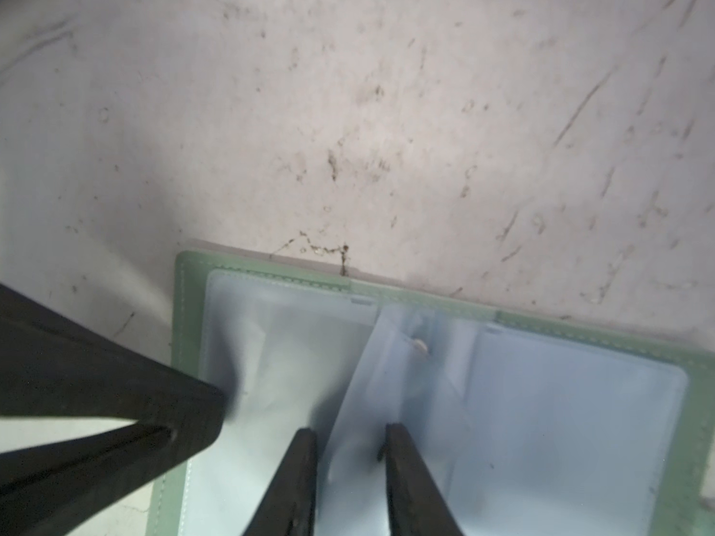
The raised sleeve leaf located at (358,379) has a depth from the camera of 101 millimeters.
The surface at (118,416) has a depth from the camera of 79 millimeters.
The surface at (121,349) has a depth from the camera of 81 millimeters.
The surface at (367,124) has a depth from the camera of 92 millimeters.
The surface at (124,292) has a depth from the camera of 112 millimeters.
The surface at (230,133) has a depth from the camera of 98 millimeters.
